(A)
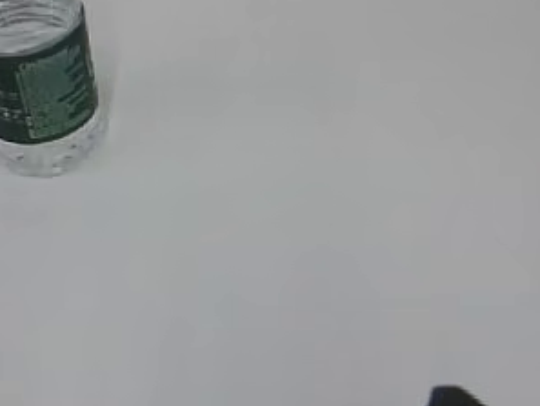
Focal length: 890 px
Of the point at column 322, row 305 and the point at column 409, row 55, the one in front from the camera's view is the point at column 322, row 305.
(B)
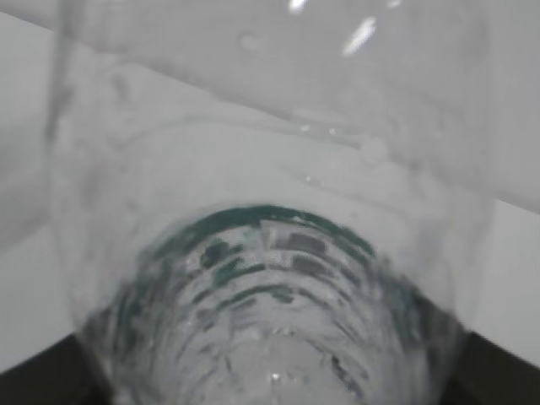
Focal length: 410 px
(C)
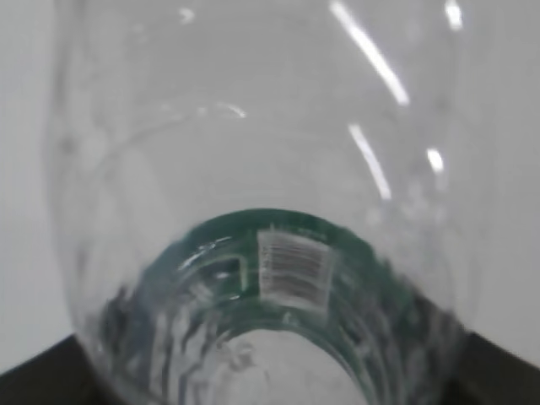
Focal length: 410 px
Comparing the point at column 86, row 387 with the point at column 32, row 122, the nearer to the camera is the point at column 86, row 387.
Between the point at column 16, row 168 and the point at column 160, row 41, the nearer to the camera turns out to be the point at column 160, row 41.
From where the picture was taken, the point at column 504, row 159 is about 32.8 centimetres away.
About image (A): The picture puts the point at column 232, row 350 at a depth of 37.9 centimetres.
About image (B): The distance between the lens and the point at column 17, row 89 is 49.5 centimetres.
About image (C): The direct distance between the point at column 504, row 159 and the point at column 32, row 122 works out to 46.6 centimetres.
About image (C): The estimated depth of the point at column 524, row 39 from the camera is 32.3 centimetres.
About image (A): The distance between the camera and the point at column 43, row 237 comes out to 41.4 centimetres.
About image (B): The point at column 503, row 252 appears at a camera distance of 37.5 centimetres.
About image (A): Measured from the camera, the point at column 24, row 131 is 41.1 centimetres away.
